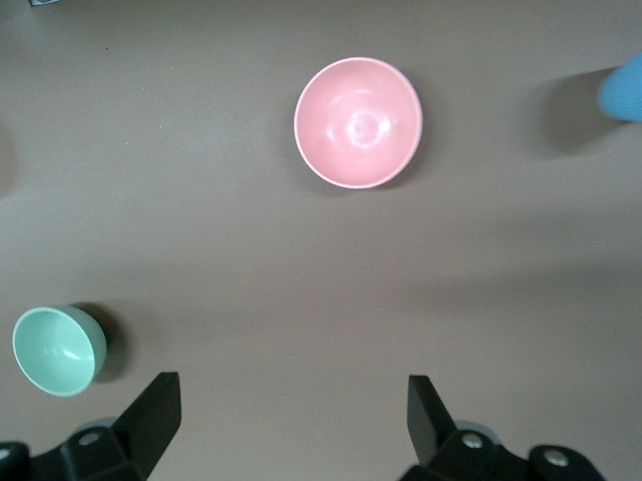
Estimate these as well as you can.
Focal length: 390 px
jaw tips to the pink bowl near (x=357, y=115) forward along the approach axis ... 31.3 cm
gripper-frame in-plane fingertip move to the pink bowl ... 5.4 cm to the right and 17.3 cm up
